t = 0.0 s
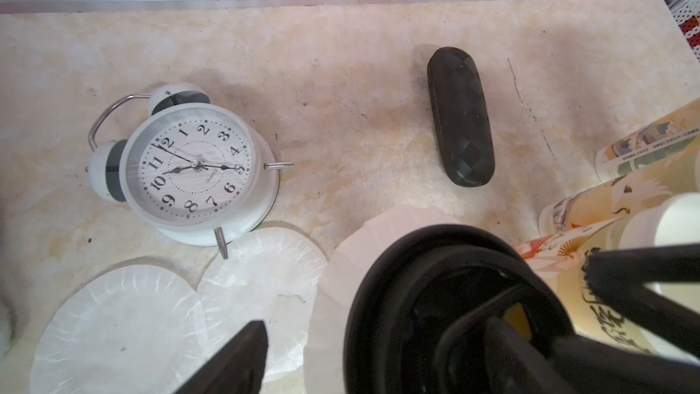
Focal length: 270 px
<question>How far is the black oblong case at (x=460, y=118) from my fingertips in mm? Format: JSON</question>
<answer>{"value_mm": 250}</answer>
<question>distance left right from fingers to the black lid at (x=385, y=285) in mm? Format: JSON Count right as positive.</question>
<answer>{"right_mm": 4}</answer>
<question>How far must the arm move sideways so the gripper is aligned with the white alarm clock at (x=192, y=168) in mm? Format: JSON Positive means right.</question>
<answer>{"right_mm": -152}</answer>
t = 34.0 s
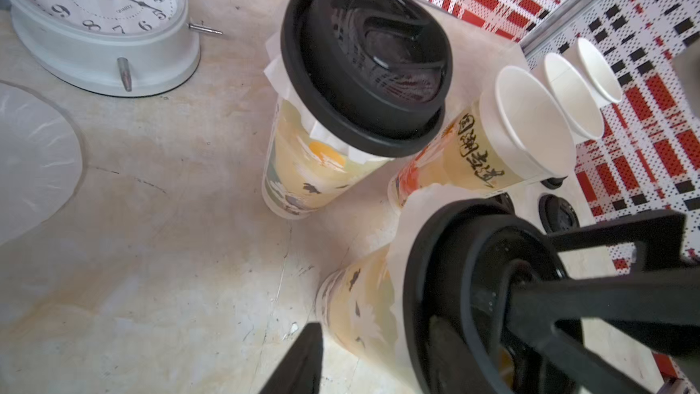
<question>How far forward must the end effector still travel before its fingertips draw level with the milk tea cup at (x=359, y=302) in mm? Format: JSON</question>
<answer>{"value_mm": 36}</answer>
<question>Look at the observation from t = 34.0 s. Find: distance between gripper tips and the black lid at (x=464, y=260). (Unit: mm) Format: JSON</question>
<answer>{"value_mm": 40}</answer>
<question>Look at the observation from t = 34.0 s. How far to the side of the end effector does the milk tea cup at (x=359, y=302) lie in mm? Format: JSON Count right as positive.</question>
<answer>{"right_mm": -7}</answer>
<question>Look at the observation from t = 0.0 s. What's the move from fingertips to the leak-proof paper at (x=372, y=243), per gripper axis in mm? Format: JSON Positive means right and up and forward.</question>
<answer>{"right_mm": 0, "up_mm": 20, "forward_mm": 21}</answer>
